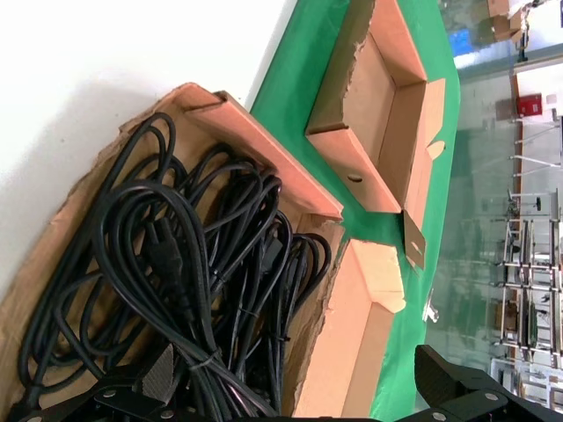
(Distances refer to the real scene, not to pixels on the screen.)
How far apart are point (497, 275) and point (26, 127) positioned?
4.661 meters

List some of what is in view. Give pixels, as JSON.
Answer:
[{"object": "cables", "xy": [167, 263]}]

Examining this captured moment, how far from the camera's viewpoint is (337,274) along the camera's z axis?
14.58 inches

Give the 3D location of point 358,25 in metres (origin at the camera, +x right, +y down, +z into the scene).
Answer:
(0.093, -0.230, 0.420)

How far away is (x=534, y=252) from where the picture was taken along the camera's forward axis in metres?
4.027

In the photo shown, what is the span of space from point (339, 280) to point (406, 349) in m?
0.293

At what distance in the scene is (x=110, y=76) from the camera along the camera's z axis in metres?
0.230

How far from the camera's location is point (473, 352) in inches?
124.16

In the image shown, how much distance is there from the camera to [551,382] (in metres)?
3.256

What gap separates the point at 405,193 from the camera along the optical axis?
0.473 meters

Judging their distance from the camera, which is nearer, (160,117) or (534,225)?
(160,117)

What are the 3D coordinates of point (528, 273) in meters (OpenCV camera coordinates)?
(2.789, 0.703, 3.876)

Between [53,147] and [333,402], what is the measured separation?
385mm

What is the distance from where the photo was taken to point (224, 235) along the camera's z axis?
254mm

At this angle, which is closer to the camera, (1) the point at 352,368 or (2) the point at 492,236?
(1) the point at 352,368

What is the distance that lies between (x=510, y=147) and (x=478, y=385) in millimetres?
5526

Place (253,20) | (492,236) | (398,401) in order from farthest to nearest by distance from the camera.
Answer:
(492,236) > (398,401) > (253,20)

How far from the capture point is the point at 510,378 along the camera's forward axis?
11.331 feet
